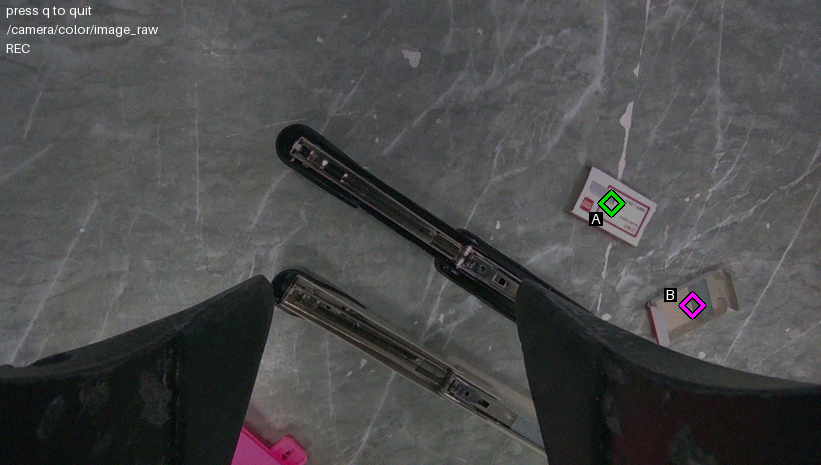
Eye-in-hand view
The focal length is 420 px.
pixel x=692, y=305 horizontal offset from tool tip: right 9.8in
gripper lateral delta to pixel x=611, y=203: right 6.4in
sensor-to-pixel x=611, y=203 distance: 12.8in
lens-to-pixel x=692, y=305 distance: 14.0in
